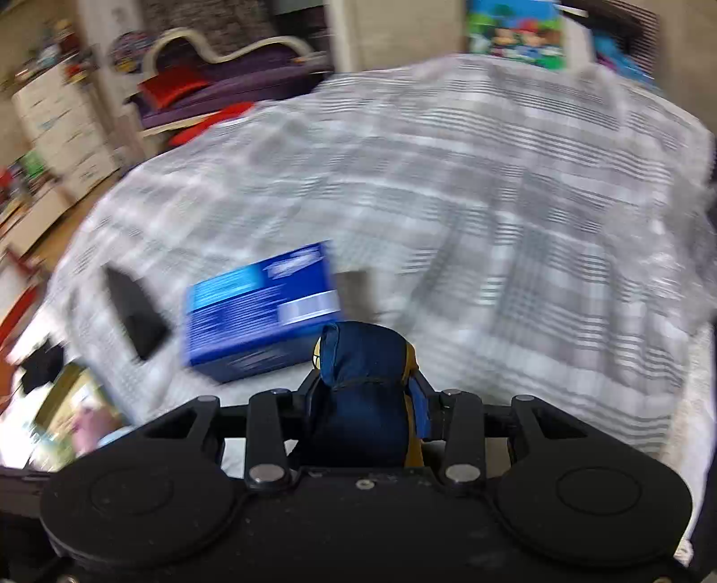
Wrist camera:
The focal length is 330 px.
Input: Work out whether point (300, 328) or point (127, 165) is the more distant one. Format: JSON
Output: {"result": "point (127, 165)"}
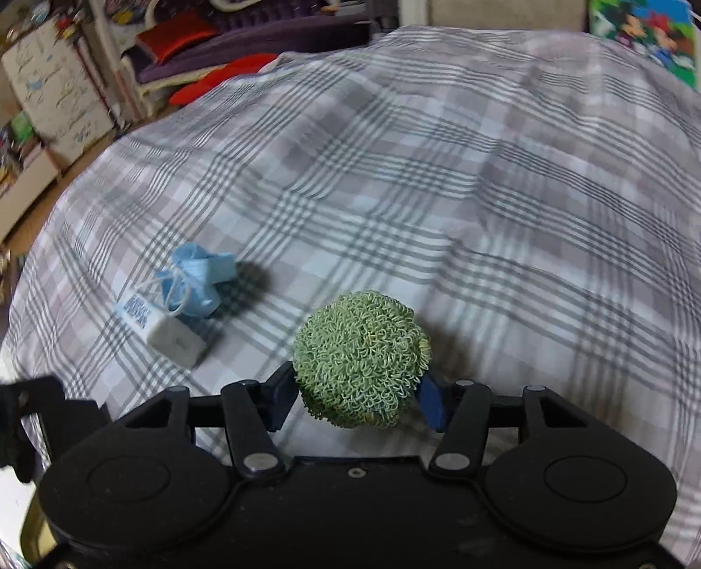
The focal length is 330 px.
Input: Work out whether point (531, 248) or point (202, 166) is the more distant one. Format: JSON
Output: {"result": "point (202, 166)"}
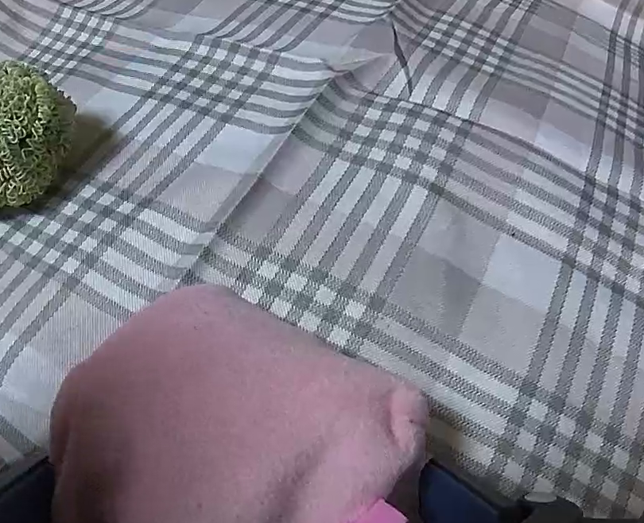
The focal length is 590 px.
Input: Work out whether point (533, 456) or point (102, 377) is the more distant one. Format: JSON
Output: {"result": "point (533, 456)"}
